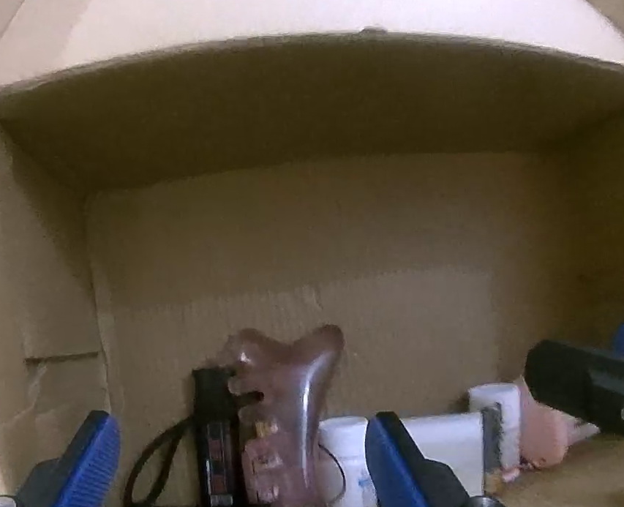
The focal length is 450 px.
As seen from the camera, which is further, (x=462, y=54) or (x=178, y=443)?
(x=178, y=443)

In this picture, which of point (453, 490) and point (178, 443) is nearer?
point (453, 490)

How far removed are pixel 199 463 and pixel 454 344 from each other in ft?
0.451

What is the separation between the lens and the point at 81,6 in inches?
5.12

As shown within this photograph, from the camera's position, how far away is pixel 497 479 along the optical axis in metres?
0.183

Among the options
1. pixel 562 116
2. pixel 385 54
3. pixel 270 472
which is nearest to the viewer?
pixel 385 54

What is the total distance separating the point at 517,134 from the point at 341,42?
138mm

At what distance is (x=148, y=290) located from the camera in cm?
20.2

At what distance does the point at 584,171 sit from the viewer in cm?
22.7

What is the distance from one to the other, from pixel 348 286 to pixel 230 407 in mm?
80

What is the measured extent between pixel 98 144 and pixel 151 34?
0.058 m

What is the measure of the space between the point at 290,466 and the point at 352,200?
12.8cm

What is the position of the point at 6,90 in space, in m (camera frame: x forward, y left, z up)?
(0.106, 0.088, 0.052)

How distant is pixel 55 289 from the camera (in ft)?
0.497

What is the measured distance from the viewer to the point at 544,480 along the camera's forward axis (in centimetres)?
18.2

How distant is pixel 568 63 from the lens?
14.5 cm

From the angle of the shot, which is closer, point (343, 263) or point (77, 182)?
point (77, 182)

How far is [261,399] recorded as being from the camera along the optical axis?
0.610ft

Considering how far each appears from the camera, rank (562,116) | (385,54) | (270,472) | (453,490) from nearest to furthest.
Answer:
(453,490) → (385,54) → (270,472) → (562,116)

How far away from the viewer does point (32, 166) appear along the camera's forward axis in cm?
14.1

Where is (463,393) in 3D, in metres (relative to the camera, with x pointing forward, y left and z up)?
(0.215, -0.080, -0.069)

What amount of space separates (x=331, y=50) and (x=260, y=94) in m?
0.032

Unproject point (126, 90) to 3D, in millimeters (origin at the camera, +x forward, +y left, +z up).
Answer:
(126, 56, 52)
